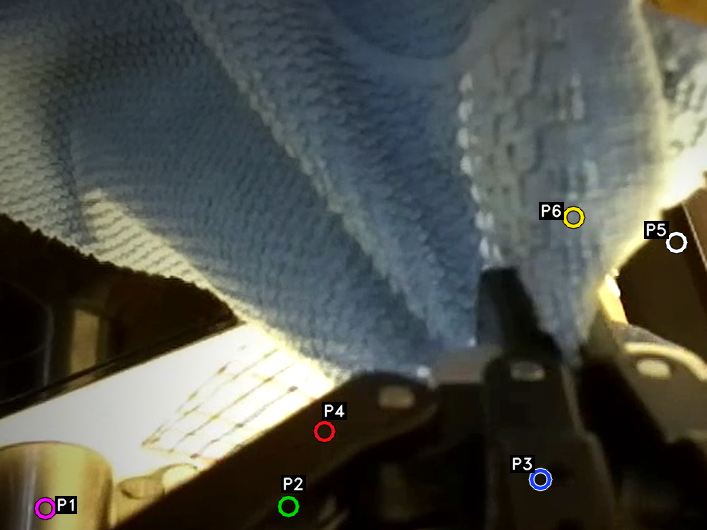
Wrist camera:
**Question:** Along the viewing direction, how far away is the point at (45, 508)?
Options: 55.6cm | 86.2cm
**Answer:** 86.2cm

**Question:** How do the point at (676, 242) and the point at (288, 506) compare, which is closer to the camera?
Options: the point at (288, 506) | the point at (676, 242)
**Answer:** the point at (288, 506)

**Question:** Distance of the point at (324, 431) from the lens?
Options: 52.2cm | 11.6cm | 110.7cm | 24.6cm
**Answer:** 11.6cm

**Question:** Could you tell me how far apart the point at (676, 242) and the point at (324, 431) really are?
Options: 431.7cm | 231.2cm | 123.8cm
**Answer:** 123.8cm

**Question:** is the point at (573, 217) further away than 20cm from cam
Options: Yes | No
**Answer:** No

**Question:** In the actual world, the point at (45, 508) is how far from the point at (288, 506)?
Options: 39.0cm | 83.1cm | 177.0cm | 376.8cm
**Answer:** 83.1cm

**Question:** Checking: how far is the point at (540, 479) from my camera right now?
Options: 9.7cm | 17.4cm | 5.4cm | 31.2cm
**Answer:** 9.7cm

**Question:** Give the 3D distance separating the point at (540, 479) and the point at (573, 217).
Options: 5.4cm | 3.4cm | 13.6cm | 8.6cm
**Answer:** 5.4cm

